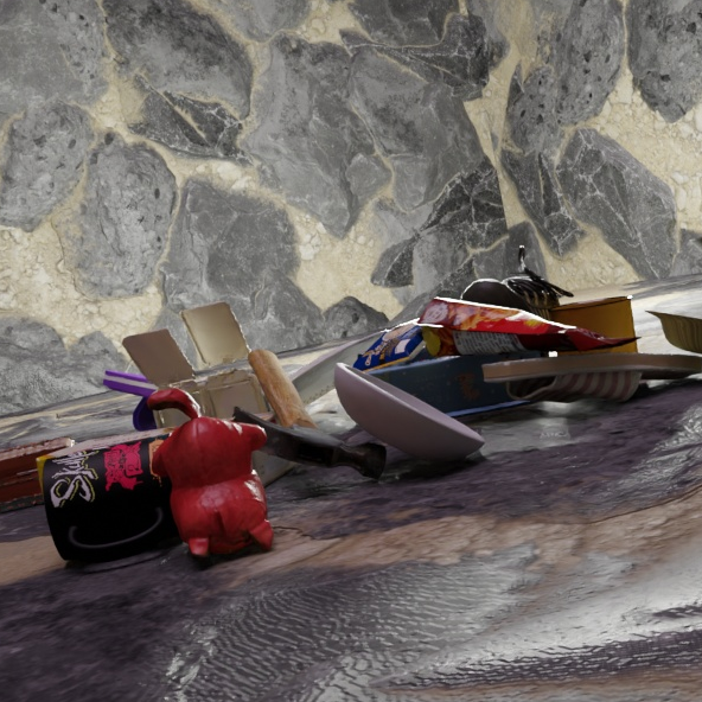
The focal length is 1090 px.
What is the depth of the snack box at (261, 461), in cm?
107.9
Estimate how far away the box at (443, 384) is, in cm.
124.7
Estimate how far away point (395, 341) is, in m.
1.271
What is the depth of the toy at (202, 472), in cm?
77.8
